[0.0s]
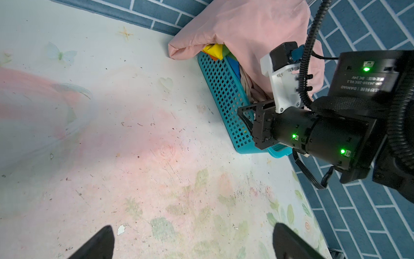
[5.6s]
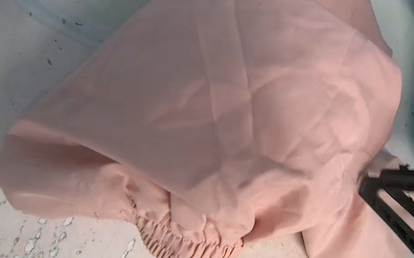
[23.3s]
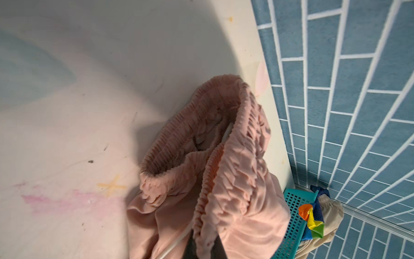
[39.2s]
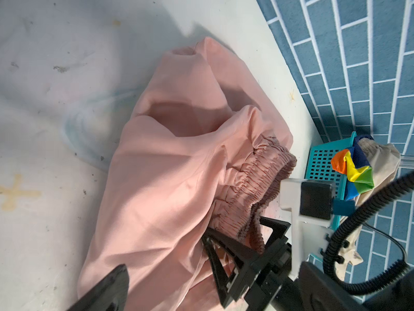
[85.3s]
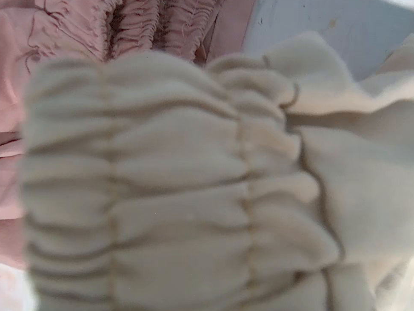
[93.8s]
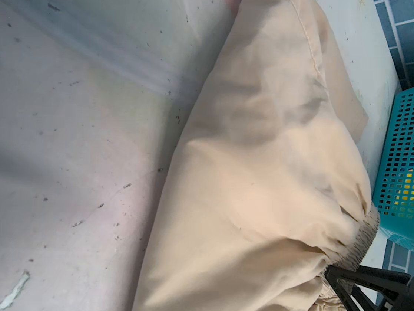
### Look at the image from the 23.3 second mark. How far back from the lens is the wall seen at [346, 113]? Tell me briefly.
Maybe 0.304 metres.

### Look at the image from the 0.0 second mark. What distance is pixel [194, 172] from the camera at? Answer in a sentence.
Its depth is about 0.336 metres.

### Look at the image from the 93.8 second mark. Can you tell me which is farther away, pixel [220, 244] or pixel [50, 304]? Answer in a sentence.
Pixel [220, 244] is farther.

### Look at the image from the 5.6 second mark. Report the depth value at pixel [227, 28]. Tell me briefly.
Roughly 0.209 metres.

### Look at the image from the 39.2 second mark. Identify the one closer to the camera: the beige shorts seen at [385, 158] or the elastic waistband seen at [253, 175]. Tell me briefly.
Closer: the elastic waistband

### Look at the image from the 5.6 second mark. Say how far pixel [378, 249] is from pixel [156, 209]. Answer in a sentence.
The distance is about 0.265 metres.

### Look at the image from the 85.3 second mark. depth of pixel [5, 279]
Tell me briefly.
Approximately 0.187 metres.

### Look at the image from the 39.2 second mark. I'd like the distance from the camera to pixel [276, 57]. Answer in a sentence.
Its depth is about 0.357 metres.

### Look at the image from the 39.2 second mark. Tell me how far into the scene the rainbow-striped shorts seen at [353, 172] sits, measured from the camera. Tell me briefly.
Around 0.390 metres.

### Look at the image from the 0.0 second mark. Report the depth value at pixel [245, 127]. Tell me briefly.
Roughly 0.385 metres from the viewpoint.

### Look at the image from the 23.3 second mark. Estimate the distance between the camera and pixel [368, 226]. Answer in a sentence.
It's 0.710 metres away.

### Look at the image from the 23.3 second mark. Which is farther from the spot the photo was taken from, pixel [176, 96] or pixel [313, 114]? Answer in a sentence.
It would be pixel [313, 114].

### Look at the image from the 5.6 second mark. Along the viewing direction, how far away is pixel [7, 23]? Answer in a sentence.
That's 0.219 metres.

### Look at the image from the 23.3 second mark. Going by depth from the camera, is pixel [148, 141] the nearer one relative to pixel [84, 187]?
No.

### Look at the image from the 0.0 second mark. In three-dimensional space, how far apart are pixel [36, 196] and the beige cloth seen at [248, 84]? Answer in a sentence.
That's roughly 0.388 metres.

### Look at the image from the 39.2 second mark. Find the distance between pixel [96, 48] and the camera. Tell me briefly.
Close to 0.151 metres.

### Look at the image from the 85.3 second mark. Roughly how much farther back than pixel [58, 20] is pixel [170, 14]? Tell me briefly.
0.027 metres farther.

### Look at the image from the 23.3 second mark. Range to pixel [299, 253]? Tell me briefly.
Estimated at 0.524 metres.

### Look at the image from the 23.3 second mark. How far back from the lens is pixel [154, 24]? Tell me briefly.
Looks like 0.128 metres.

